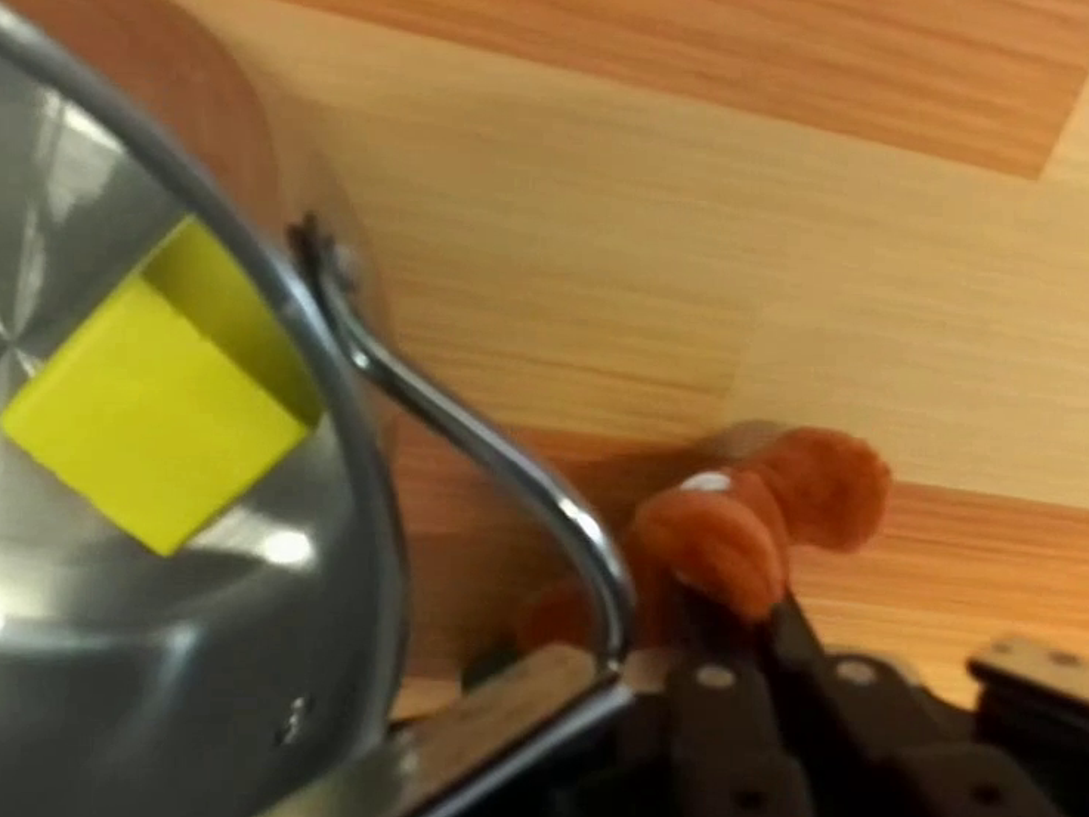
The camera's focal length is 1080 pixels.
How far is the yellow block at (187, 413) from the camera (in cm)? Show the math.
True span ≈ 3.2 cm
Edges: (91, 317), (256, 482)
Apparent span = sqrt((256 - 91)^2 + (482 - 317)^2) = 233 px
Distance = focal length * true span / apparent span = 1080 * 3.2 / 233 = 14.8 cm
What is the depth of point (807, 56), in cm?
16.6
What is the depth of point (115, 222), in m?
0.160
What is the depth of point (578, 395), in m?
0.192
